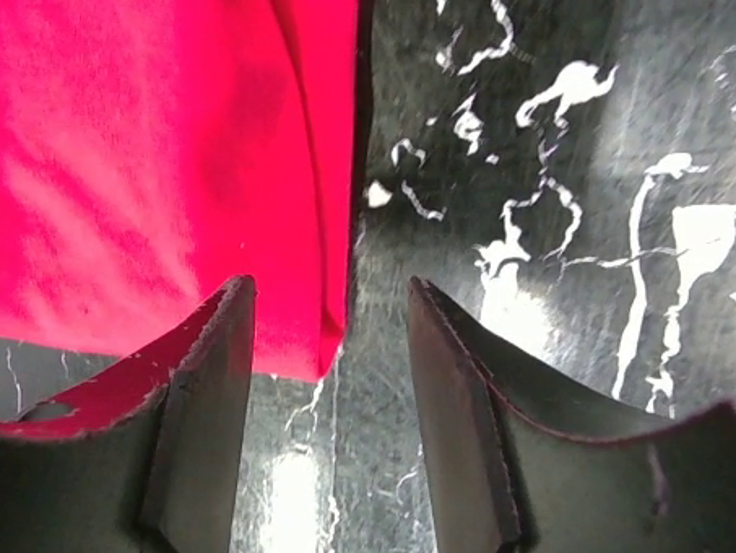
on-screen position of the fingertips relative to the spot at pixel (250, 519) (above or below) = Above.
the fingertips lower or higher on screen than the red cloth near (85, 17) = Lower.
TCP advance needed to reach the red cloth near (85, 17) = 5.4 centimeters.
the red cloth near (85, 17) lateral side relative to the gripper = Left.
